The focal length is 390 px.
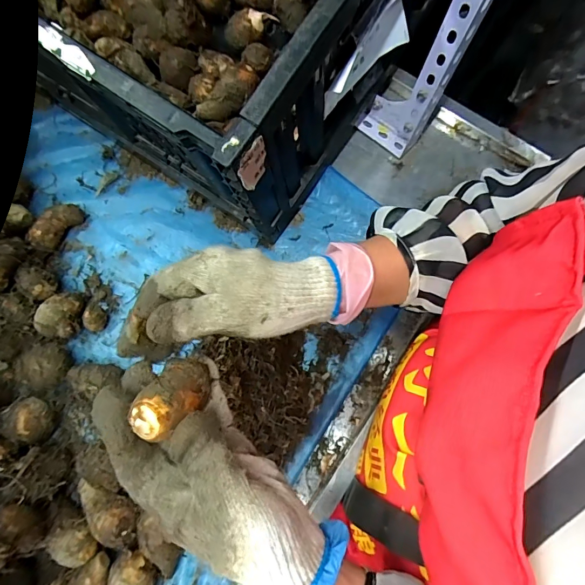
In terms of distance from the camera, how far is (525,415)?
0.168 metres

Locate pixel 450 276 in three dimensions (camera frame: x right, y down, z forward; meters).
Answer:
(0.121, -0.013, 0.297)

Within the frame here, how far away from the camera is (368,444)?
354mm

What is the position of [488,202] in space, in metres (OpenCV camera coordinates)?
(0.149, -0.068, 0.294)

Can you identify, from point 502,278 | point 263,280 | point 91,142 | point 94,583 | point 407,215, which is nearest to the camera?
point 502,278

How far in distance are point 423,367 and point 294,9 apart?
425 millimetres

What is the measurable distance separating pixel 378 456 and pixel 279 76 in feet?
0.988

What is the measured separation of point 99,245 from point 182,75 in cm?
22.2

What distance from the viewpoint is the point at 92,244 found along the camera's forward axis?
0.462 m

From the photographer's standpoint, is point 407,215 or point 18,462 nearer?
point 407,215

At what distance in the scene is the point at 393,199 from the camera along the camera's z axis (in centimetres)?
48.3

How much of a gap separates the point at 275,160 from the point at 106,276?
0.860ft

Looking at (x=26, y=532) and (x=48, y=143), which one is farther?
(x=48, y=143)

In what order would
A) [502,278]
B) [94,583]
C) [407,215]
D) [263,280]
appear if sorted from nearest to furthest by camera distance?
[502,278] < [263,280] < [407,215] < [94,583]

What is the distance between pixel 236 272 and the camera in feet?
0.865

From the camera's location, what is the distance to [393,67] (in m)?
0.493

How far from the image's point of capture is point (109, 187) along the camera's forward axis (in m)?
0.478

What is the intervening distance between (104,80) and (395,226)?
23.3cm

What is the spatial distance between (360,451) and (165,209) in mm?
357

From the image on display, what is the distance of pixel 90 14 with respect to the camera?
0.469m

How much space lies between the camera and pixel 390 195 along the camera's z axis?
0.484m

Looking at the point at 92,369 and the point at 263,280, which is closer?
the point at 263,280

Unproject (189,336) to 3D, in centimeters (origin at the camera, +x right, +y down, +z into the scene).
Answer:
(-7.0, 3.0, 26.3)
